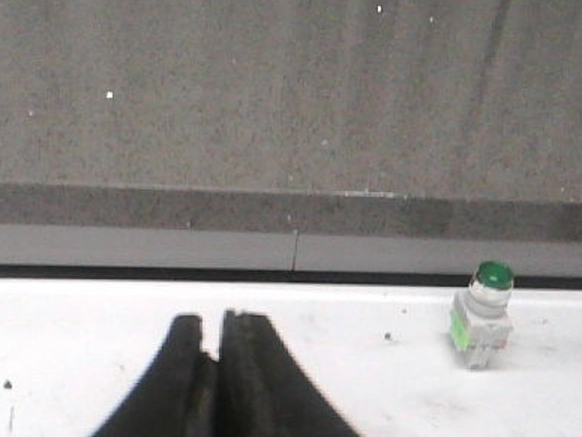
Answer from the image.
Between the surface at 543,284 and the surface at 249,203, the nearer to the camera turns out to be the surface at 249,203.
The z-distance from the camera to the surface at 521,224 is 59.2 cm.
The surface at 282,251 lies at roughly 60.2 cm from the camera.
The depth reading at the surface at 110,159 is 56.4 cm.
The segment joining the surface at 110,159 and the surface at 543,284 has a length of 37.8 cm.
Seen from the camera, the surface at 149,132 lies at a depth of 60.4 cm.
